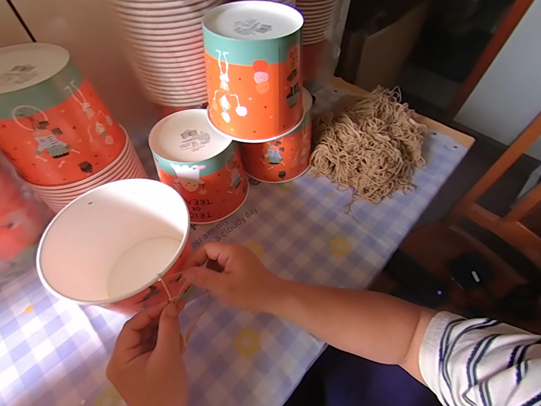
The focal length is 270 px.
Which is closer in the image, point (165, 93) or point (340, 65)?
point (165, 93)

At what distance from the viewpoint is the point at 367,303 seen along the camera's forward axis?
0.334 meters

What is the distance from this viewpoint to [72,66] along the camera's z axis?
0.356 m

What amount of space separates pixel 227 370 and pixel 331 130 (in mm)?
456

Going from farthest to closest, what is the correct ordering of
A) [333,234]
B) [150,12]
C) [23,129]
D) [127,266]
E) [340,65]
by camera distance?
[340,65]
[333,234]
[127,266]
[150,12]
[23,129]

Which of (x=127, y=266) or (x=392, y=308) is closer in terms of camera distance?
(x=392, y=308)

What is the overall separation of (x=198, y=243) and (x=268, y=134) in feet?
0.718

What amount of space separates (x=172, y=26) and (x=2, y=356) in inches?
19.90

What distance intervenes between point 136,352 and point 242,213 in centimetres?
27.9

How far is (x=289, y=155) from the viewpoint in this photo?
19.91 inches

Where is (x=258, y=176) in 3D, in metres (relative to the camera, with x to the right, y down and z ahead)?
(-0.024, -0.054, 0.544)

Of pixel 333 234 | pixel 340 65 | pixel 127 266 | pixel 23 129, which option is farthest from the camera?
pixel 340 65

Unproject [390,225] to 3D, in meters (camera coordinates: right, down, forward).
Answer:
(0.222, 0.042, 0.493)

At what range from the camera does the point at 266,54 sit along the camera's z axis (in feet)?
1.075

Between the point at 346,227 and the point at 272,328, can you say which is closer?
the point at 272,328

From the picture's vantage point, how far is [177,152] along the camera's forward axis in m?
0.410

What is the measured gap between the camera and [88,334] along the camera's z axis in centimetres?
36.9

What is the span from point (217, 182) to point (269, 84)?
16.7cm

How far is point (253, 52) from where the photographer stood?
1.063 ft

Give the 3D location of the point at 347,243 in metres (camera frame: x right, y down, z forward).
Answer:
(0.133, 0.070, 0.465)

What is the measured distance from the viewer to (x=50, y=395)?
0.327m

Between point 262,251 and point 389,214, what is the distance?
0.256 metres

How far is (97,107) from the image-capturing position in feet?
1.280
